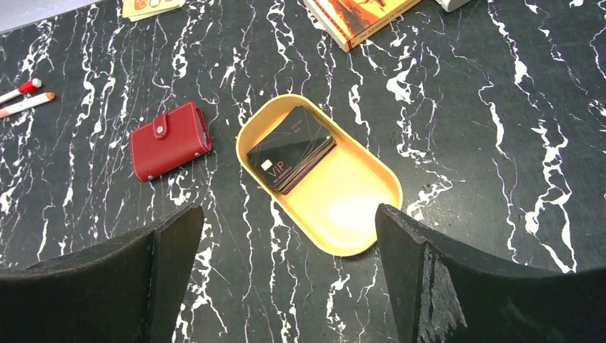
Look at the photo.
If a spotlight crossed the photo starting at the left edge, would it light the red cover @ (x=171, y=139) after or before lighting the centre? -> Before
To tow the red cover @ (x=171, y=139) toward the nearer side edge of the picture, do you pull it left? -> Yes
